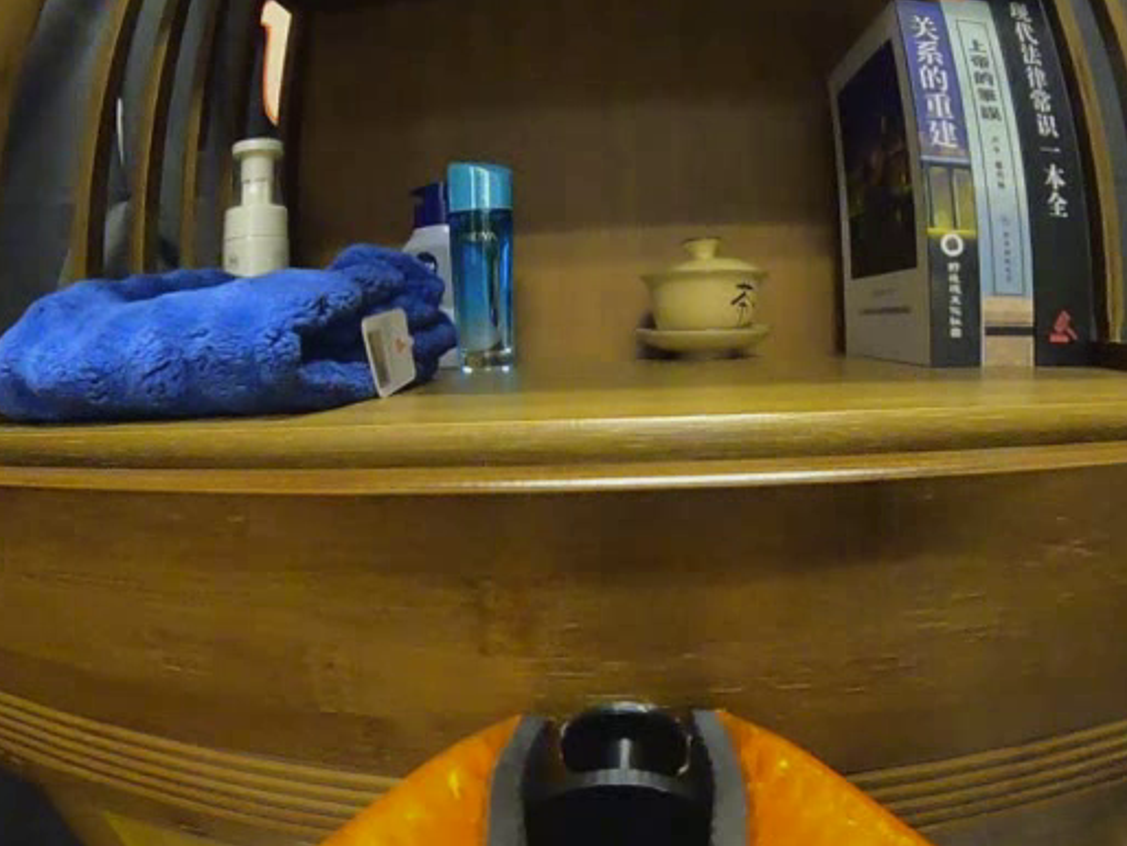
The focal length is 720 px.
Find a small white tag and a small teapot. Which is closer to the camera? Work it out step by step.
Small white tag: at (391, 345), depth ≈ 28.3 cm
Small teapot: at (702, 290), depth ≈ 45.1 cm
Depths: 28.3 < 45.1
Answer: small white tag
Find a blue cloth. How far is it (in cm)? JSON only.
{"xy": [156, 345], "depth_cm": 20.6}
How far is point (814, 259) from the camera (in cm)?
53.2
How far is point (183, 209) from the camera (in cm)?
37.9
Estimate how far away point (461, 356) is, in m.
0.433
